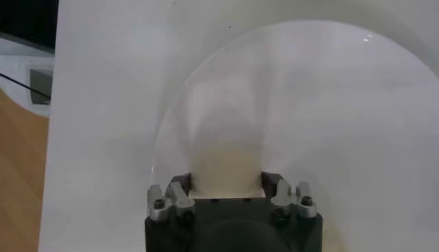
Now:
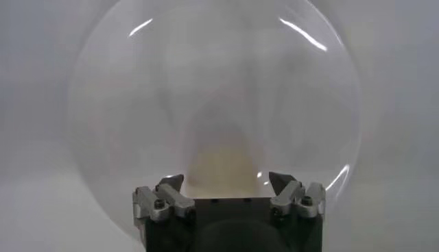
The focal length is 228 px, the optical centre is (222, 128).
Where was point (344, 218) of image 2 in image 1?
out of view
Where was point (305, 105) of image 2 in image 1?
[396, 183]
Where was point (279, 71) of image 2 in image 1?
[371, 143]
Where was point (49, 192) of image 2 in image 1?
[114, 233]
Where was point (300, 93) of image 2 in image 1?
[392, 169]
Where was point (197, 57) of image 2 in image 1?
[286, 117]
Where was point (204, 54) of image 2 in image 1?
[293, 114]
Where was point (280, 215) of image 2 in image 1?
on the gripper
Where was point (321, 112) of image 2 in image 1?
[414, 194]
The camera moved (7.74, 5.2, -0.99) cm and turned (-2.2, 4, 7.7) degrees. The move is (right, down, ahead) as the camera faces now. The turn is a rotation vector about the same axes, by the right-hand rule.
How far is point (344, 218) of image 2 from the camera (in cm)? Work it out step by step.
Match in image 1: out of view, so can't triangulate
Estimated depth ≈ 27.1 cm
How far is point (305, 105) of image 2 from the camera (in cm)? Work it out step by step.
Match in image 1: (396, 183)
Lens distortion: small
Without the rotation = (396, 183) rotated by (2.2, -4, -7.7) degrees = (376, 150)
Parallax in x = 376 - 305 = 71 px
Pixels from centre = 376 - 222 = 154 px
Depth = (focal length * move right - pixels from centre * move ahead) / parallax = (228 * 7.74 - 154 * (-0.99)) / 71 = (1764.72 - (-152.46)) / 71 = 1917.18 / 71 = 27.0 cm
